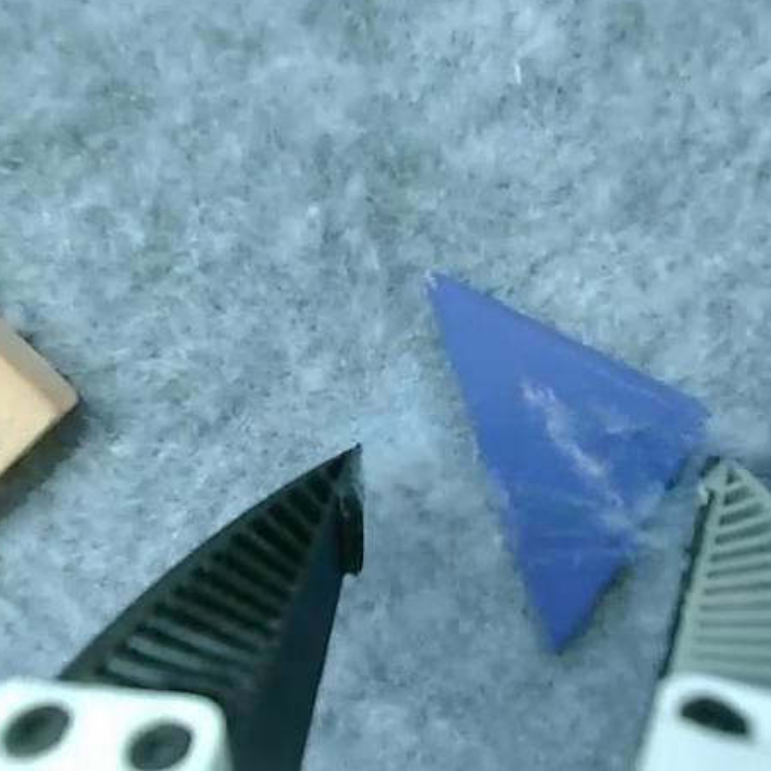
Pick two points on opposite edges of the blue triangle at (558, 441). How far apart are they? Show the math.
Actual size ≈ 3.5 cm
Edge pixels: (487, 466), (691, 397)
Size in the image = √((691 − 487)² + (466 − 397)²) = 215 px
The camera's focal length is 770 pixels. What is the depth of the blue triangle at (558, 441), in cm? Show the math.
Distance = focal length × actual size / size in the image = 770 × 3.5 / 215 = 12.5 cm
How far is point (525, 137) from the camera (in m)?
0.12
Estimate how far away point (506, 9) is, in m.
0.11
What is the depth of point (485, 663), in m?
0.14
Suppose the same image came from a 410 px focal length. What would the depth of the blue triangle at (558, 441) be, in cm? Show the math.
Distance = focal length × actual size / size in the image = 410 × 3.5 / 215 = 6.7 cm
